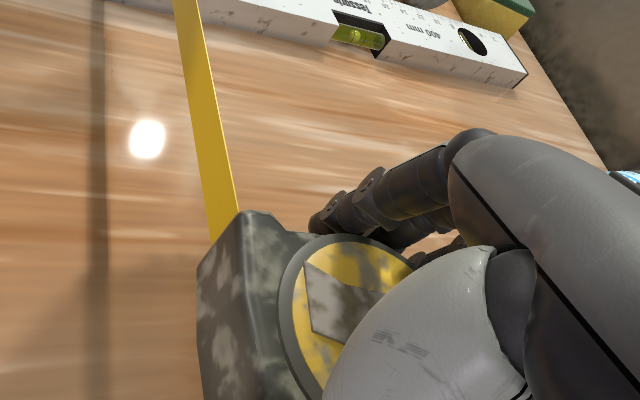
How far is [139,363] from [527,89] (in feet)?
1.502

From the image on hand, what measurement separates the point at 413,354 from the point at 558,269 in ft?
0.074

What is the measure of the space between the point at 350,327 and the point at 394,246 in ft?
0.144

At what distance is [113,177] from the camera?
8.83 inches

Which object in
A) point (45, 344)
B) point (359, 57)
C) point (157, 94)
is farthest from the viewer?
point (359, 57)

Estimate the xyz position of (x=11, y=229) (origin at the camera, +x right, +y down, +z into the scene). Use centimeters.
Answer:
(-10.7, 1.0, 19.0)

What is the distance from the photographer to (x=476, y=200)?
9.3cm

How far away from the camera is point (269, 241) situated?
147mm

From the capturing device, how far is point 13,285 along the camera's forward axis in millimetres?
180

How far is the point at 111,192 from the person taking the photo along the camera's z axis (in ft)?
0.721

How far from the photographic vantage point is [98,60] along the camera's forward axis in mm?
256

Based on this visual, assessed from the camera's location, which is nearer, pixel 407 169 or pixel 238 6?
pixel 407 169

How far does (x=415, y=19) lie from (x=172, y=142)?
0.833 ft

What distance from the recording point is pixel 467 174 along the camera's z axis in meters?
0.100

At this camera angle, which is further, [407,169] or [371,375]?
[407,169]

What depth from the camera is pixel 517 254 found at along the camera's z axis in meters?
0.078

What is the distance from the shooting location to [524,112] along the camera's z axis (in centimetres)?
49.1

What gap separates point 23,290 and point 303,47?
0.771ft

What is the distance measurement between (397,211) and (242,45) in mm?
215

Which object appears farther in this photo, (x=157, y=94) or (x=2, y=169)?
(x=157, y=94)

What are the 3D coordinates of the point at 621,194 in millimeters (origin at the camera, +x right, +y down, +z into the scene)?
(43, -1, 78)

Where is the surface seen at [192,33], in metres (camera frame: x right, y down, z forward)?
(-0.048, -0.063, 0.207)

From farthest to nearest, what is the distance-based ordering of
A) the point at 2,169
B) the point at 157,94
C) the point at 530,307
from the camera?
the point at 157,94 > the point at 2,169 > the point at 530,307
